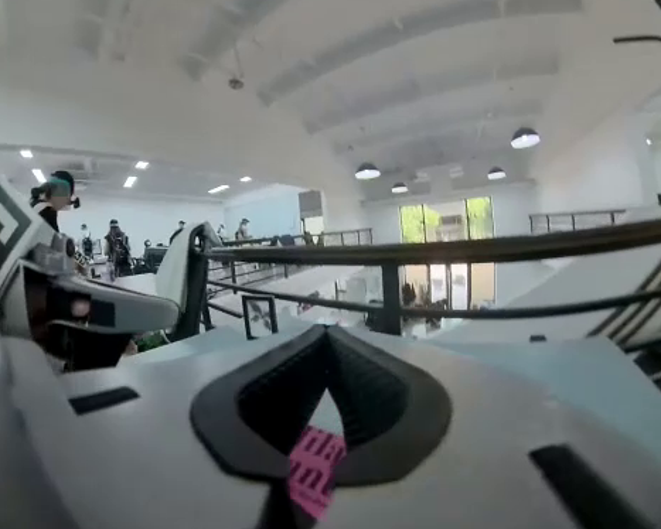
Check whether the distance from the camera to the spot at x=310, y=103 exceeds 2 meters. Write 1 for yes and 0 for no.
1
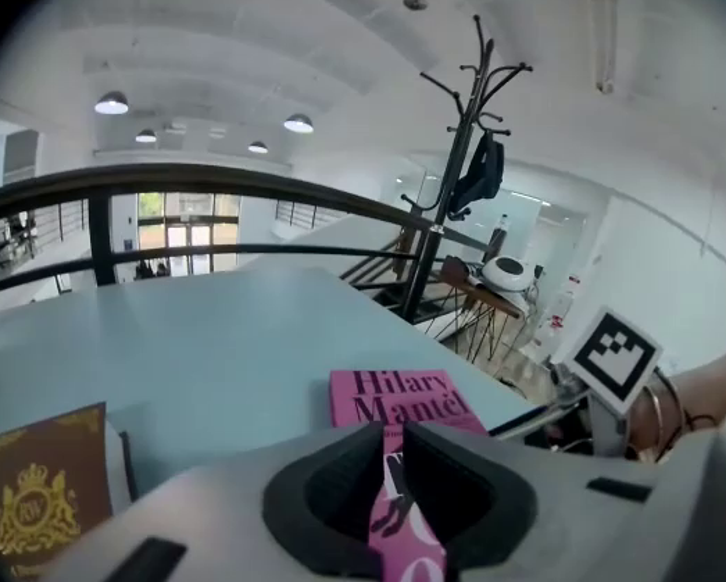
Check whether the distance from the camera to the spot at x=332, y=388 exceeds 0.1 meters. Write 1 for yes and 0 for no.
1
